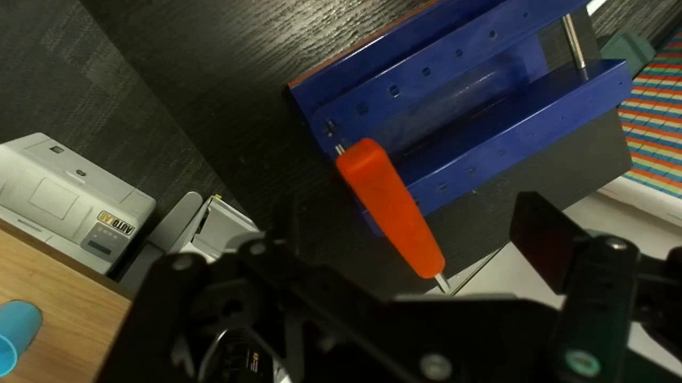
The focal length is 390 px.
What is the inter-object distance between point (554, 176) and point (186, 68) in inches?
12.82

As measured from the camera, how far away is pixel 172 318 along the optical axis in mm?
87

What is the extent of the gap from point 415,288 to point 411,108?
0.563 feet

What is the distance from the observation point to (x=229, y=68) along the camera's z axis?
0.29m

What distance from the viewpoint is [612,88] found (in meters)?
0.25

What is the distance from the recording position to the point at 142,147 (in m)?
1.23

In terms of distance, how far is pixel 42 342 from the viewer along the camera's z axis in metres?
0.64

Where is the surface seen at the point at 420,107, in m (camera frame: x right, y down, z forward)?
(0.062, -0.065, 0.315)

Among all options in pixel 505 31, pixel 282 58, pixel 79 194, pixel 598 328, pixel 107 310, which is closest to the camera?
pixel 598 328

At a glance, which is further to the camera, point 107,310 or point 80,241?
point 80,241

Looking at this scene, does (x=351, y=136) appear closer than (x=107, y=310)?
Yes

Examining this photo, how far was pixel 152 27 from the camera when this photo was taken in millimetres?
278

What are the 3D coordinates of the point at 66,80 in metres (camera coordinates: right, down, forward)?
(-0.813, -0.313, 1.136)

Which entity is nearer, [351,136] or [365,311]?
[365,311]

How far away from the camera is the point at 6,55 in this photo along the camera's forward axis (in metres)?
1.10

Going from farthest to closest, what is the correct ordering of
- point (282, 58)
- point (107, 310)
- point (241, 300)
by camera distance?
point (107, 310), point (282, 58), point (241, 300)

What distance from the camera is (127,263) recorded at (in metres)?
1.27

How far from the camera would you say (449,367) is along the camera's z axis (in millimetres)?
69

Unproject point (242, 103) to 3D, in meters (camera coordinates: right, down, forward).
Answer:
(-0.080, -0.065, 0.302)

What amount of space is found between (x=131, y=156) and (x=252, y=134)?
110.1cm

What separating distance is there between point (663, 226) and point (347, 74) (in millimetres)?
939

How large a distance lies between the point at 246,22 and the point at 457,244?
261 mm

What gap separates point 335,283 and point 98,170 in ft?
4.47
